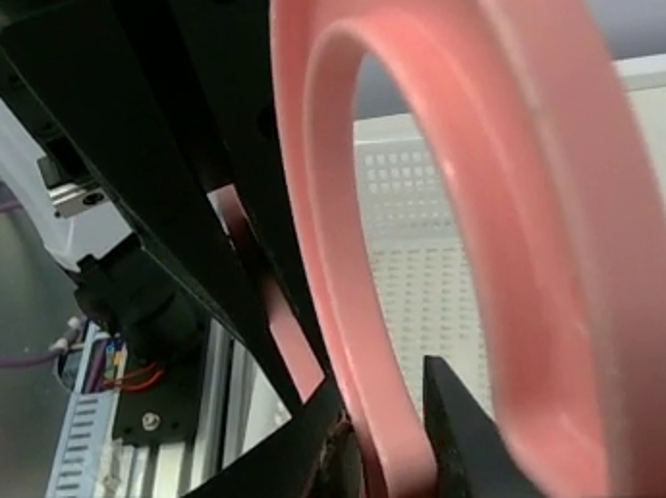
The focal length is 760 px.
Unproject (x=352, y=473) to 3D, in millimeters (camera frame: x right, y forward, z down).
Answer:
(3, 118, 35)

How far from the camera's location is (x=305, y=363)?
179mm

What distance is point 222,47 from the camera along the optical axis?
0.154 meters

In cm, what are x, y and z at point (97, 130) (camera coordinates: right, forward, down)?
(-4.6, 15.5, -2.3)

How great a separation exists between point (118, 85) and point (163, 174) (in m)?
0.022

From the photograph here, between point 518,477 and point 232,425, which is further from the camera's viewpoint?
point 232,425

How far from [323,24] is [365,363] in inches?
2.21

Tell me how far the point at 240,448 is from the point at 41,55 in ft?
0.288

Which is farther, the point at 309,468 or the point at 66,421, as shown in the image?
the point at 66,421

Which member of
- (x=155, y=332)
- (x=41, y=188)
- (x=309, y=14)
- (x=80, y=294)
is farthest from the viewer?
(x=155, y=332)

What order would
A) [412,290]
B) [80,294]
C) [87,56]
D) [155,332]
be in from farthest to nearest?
[412,290]
[155,332]
[80,294]
[87,56]

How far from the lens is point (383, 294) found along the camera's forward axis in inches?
26.22

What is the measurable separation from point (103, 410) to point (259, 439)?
0.590 meters

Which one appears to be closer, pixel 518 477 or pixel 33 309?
pixel 518 477

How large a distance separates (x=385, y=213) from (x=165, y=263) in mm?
501

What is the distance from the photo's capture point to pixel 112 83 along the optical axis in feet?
0.494

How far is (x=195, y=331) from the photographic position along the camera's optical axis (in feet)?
2.122

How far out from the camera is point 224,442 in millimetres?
610

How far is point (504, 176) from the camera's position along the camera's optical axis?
81mm

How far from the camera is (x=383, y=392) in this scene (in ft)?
0.420

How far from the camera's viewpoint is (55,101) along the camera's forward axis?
14.9cm

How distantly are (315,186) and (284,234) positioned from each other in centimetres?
4.6

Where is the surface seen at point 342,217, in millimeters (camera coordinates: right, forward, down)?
(2, 134, -6)
